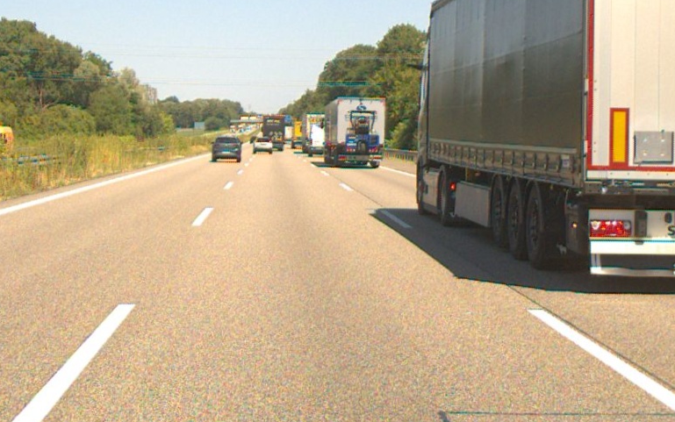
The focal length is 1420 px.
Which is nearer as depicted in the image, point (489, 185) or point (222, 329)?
point (222, 329)

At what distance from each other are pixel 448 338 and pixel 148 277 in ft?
17.3

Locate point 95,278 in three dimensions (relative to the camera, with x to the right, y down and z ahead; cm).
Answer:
(-267, 71, 1563)

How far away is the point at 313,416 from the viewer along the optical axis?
8.11m

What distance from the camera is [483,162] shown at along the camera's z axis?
21457mm

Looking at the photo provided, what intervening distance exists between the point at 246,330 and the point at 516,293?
400 centimetres

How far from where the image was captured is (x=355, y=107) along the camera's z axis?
7500cm

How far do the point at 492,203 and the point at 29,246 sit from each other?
6687mm

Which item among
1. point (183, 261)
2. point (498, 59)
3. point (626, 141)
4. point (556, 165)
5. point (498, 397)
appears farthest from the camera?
point (498, 59)

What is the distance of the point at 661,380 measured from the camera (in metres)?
9.52

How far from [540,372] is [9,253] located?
10974mm

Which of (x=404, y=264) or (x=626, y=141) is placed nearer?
(x=626, y=141)

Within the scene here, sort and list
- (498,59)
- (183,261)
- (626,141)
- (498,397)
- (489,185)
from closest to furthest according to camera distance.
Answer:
(498,397)
(626,141)
(183,261)
(498,59)
(489,185)

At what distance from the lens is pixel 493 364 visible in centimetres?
1000

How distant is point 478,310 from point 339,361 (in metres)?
3.43

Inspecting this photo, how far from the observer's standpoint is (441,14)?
26605 mm

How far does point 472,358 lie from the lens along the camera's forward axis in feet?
33.9

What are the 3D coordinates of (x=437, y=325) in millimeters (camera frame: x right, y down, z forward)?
(851, 933, 12187)

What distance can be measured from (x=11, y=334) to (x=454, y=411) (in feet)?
14.4

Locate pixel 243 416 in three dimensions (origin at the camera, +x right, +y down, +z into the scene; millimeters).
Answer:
(-531, 1102, 8063)

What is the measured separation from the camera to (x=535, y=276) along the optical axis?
54.6ft

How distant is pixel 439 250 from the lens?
20.4 meters

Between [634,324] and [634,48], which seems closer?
[634,324]
